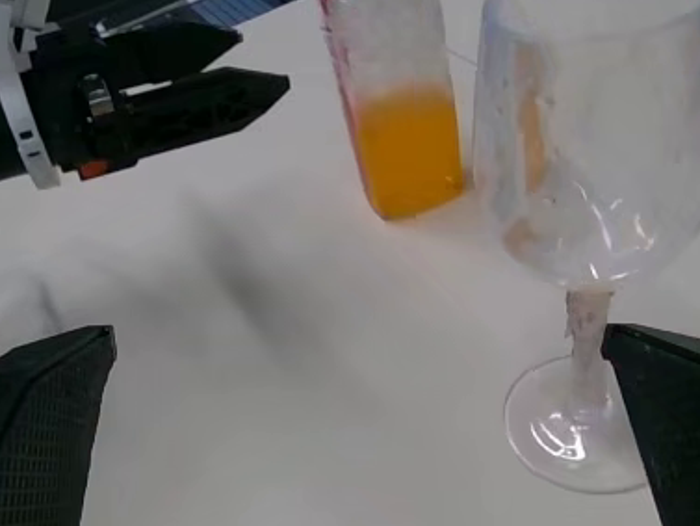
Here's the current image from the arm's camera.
<question>How do the point at (314, 249) and the point at (641, 352) compare, which is closer to the camera?</question>
<answer>point at (641, 352)</answer>
<question>When you look at this photo, can you tell me which of the two, the point at (654, 374) or the point at (387, 199), is positioned farther away from the camera that took it?</question>
<answer>point at (387, 199)</answer>
<question>Do you think the point at (470, 445) or the point at (476, 268) is closer to the camera?</question>
<answer>point at (470, 445)</answer>
<question>Is the point at (639, 255) nearer than 42 centimeters to the camera or not? Write 1 for yes and 0 for no.</question>
<answer>1</answer>
